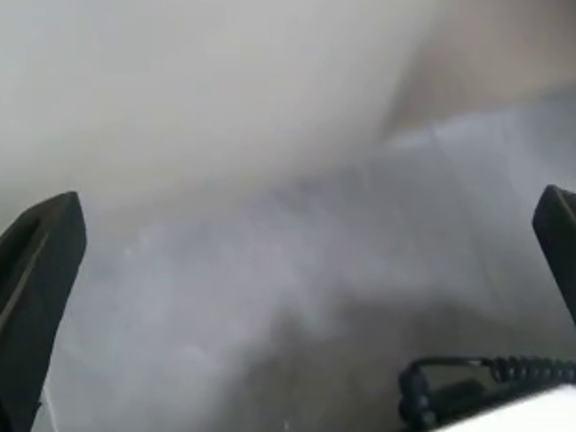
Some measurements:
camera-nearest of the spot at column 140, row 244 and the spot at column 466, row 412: the spot at column 466, row 412
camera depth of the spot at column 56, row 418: 678 mm
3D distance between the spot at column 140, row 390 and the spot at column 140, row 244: 171 mm
